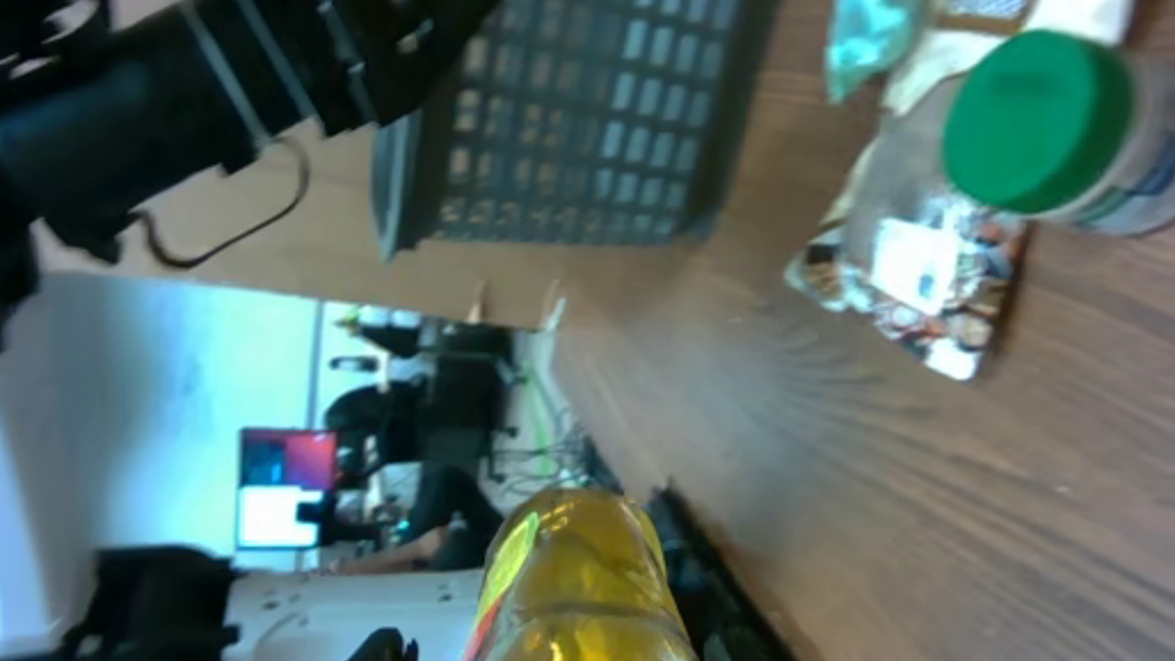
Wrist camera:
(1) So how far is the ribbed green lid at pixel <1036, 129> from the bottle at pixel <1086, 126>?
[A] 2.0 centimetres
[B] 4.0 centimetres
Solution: [A]
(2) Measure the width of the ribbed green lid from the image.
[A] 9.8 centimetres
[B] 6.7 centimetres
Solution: [B]
